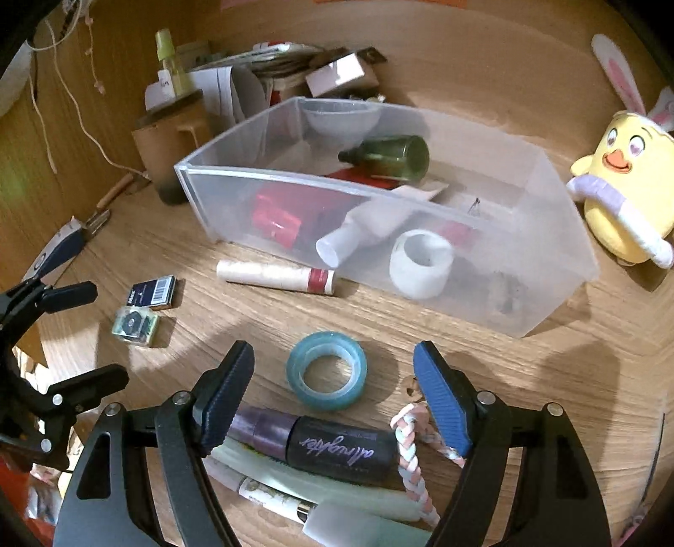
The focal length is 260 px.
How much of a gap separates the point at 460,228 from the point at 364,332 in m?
0.080

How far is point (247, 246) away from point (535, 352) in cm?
22.3

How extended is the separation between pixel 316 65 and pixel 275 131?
4.31 inches

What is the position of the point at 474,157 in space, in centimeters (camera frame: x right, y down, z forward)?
(13.3, -11.4, 19.7)

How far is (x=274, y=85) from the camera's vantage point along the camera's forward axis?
9.63 inches

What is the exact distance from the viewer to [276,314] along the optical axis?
0.160 meters

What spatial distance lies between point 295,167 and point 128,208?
24.9cm

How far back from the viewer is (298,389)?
4.59 inches

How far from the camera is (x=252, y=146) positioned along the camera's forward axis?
0.658 ft

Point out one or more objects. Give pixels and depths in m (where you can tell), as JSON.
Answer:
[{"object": "blue tape roll", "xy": [325, 370], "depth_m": 0.136}, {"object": "thin white cord", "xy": [81, 122]}, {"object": "wooden side panel", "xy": [16, 168]}, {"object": "darker wooden back wall", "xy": [484, 50]}]

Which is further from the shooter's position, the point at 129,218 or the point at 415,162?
the point at 129,218

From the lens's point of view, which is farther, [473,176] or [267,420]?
[473,176]

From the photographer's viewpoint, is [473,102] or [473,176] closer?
[473,176]

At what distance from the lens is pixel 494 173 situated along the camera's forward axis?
198 mm

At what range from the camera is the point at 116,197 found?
0.304 meters

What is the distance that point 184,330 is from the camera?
0.508ft

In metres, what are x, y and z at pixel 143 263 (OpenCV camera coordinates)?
(-0.181, -0.015, 0.200)

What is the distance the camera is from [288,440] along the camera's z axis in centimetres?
9.2
